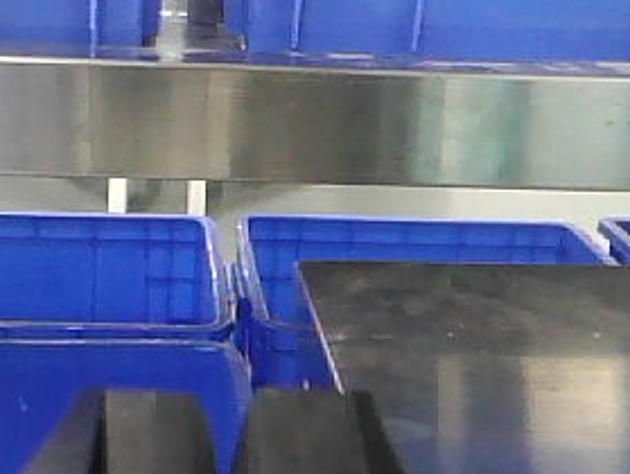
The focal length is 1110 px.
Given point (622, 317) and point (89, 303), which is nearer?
point (622, 317)

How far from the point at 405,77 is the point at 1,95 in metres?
0.196

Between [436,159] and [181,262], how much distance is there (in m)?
0.825

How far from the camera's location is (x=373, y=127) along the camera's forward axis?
558 millimetres

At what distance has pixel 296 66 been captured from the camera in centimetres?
54.3

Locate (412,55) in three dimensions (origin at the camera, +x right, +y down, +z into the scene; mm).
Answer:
(52, -98, 608)

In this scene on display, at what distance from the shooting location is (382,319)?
521mm

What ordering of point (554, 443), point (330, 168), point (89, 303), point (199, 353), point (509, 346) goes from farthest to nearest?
point (89, 303)
point (199, 353)
point (330, 168)
point (509, 346)
point (554, 443)

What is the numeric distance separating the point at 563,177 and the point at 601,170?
1.9 cm

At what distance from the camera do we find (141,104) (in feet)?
1.752

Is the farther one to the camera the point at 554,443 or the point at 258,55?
the point at 258,55

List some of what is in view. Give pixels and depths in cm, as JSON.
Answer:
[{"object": "table", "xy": [572, 405], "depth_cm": 46.3}]

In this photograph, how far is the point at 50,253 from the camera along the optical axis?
1.299 metres

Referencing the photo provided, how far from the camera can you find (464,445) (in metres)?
0.426

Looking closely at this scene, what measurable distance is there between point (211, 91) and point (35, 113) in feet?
0.281

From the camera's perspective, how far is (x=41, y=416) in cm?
101.5

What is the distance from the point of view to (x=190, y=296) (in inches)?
53.96

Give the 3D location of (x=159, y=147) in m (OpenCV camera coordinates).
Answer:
(-0.076, -0.044, 0.543)
